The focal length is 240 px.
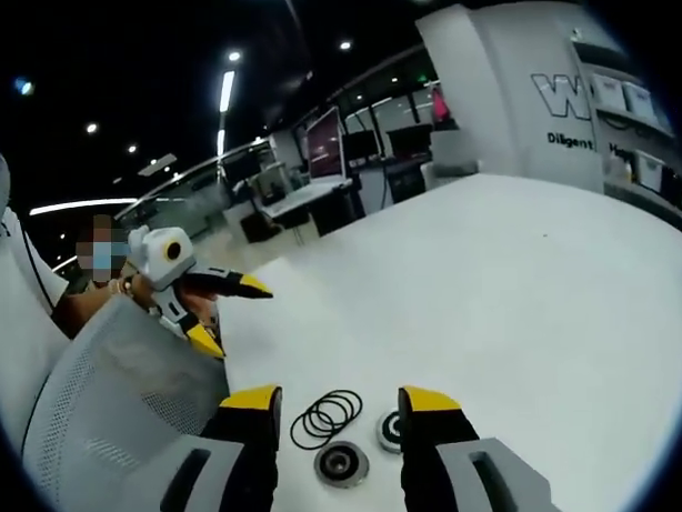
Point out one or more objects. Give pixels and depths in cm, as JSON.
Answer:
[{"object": "wheel", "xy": [340, 464], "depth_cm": 12.3}]

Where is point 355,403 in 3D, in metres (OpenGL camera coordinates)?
(0.014, -0.138, -0.189)

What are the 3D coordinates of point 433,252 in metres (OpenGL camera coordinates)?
(0.160, 0.007, -0.384)

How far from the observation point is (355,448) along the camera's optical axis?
135 mm

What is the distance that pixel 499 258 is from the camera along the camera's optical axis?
0.309 meters

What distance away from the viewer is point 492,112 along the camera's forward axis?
1205mm

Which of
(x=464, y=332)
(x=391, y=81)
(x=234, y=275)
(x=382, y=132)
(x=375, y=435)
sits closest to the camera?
(x=375, y=435)

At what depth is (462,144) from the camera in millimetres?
1566

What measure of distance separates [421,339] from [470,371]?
0.225 ft

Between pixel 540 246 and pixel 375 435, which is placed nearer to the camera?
pixel 375 435

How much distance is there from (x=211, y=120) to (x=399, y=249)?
13.644 ft

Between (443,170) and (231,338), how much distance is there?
1869 millimetres

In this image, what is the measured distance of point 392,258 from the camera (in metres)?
0.411

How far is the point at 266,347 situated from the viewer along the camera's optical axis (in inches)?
11.71

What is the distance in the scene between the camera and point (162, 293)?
0.230 meters

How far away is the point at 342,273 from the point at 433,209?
32.7cm

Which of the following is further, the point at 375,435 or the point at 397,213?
the point at 397,213

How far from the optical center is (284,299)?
1.302ft
